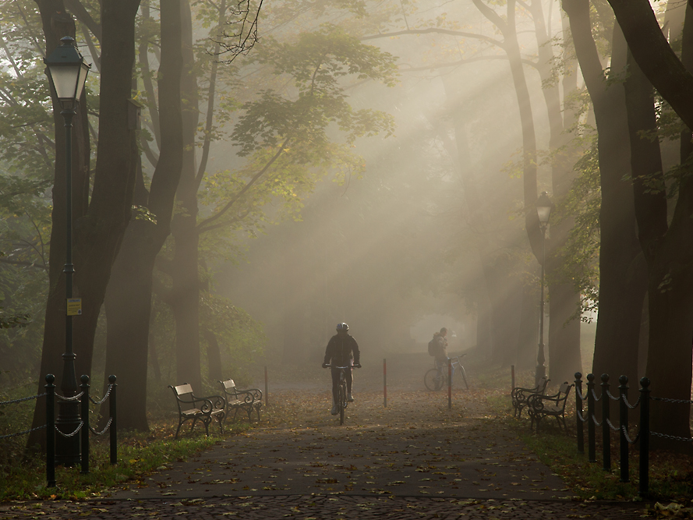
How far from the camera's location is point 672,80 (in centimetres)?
1726

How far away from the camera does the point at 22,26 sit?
38008mm

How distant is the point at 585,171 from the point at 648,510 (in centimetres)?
2038

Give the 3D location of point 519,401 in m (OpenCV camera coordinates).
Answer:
(3.60, 2.93, 30.49)

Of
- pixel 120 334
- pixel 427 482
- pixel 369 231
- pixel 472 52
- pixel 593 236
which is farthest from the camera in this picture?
pixel 369 231

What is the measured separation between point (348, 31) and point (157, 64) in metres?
11.1

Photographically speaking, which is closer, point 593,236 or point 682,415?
point 682,415

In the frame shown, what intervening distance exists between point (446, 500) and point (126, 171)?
10.9 metres

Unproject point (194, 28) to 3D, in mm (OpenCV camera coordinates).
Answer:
(-6708, -10217, 64559)

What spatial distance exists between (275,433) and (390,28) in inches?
1191

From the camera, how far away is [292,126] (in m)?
37.4

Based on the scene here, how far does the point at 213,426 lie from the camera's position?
102ft

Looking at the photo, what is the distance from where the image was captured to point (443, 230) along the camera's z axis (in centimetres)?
7968

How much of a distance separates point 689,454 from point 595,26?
13.8 metres

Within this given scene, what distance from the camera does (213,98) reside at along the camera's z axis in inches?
1570

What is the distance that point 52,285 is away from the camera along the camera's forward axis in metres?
23.9

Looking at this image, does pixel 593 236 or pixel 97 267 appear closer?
pixel 97 267

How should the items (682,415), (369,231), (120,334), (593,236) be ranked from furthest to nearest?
1. (369,231)
2. (593,236)
3. (120,334)
4. (682,415)

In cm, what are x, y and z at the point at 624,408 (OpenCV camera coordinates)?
(299, 159, 1580)

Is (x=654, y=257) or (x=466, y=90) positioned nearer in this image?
(x=654, y=257)

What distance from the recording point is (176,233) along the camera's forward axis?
1515 inches

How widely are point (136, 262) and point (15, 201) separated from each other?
10.9 meters

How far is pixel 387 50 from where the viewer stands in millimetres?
70149
